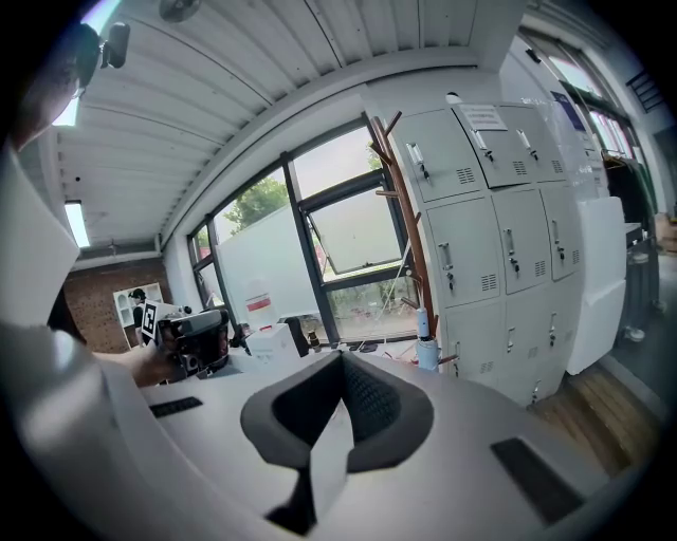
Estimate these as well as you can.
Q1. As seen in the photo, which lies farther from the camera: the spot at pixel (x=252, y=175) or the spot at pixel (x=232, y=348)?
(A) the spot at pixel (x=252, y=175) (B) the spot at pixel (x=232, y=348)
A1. B

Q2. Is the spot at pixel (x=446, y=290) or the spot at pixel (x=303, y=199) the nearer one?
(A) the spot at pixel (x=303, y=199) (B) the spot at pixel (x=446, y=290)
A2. B

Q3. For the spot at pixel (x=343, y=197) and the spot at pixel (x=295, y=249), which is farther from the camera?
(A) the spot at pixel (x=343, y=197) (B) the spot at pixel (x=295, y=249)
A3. B

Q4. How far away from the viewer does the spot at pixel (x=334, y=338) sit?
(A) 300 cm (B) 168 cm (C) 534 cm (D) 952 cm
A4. B

